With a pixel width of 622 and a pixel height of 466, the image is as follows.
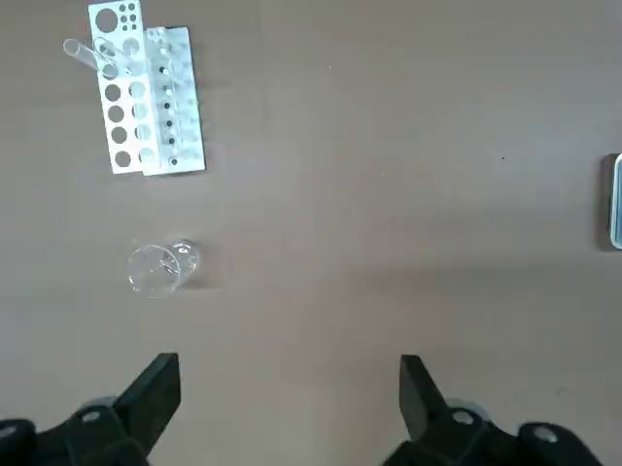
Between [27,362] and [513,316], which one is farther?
[27,362]

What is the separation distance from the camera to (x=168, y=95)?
1.937ft

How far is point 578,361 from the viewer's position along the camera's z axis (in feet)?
2.014

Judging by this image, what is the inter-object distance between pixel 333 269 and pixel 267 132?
0.244 metres

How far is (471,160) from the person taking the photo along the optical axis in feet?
1.925

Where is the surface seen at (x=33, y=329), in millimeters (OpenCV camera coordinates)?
(-495, 162, 662)

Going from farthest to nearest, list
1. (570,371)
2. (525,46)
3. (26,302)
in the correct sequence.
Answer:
(26,302), (570,371), (525,46)

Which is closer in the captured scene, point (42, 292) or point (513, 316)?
point (513, 316)

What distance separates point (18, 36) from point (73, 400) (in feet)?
2.046

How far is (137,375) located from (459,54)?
2.463 ft

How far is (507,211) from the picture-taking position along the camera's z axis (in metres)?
0.593

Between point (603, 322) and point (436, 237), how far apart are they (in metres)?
0.304

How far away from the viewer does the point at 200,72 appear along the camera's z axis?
0.593m

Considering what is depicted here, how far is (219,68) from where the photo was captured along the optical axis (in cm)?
59.1

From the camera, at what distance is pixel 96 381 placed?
66.7 cm

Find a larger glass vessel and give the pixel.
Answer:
(160,267)

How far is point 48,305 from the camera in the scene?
25.80 inches

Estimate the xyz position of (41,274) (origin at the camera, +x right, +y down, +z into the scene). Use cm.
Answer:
(-47.2, 6.2, 64.9)
